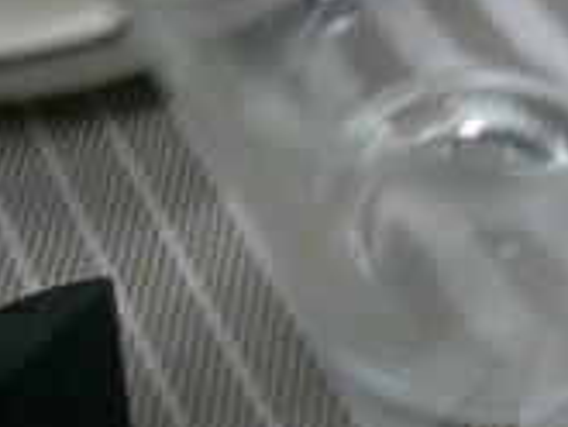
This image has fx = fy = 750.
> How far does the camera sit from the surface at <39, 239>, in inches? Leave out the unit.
6.0
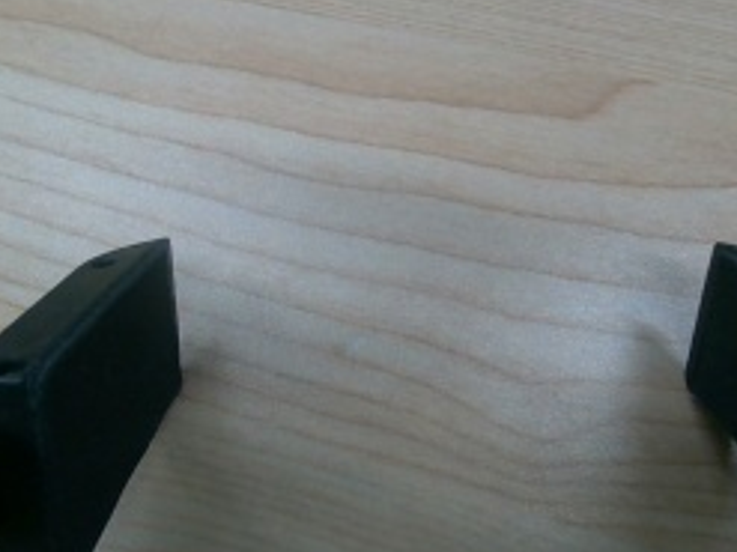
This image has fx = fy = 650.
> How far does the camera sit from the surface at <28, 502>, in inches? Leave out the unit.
2.4
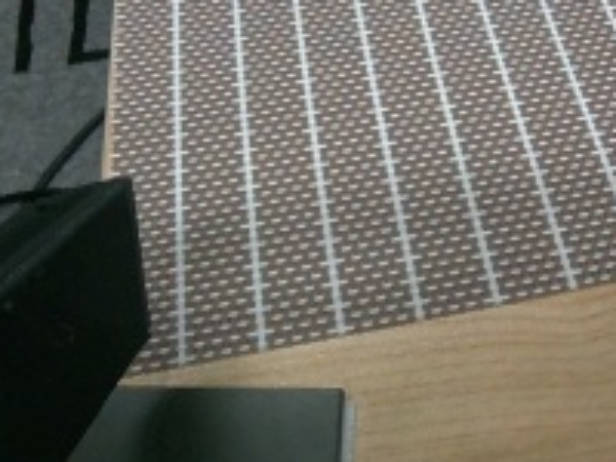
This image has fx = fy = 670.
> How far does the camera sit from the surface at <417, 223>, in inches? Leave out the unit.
4.6
